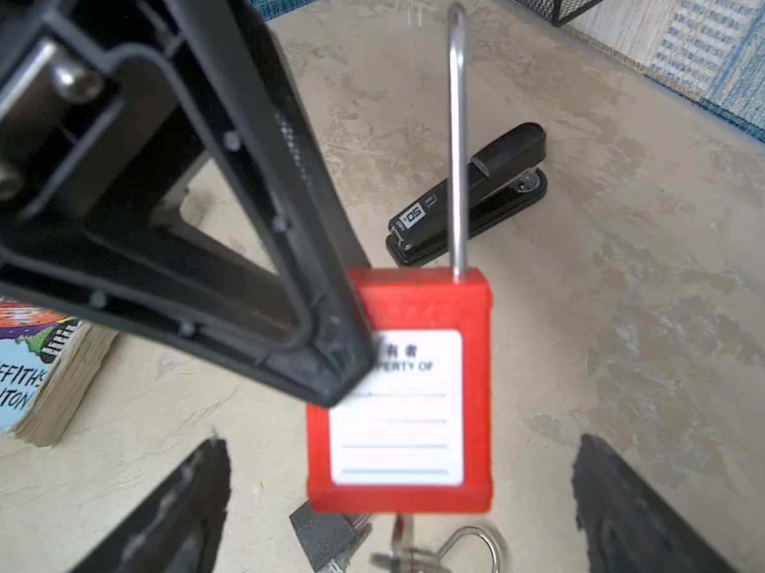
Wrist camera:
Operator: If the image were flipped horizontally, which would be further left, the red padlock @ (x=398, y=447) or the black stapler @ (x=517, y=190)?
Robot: the black stapler
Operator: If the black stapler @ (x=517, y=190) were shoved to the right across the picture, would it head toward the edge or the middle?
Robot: the edge
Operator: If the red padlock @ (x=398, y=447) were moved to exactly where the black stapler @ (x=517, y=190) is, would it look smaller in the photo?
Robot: yes
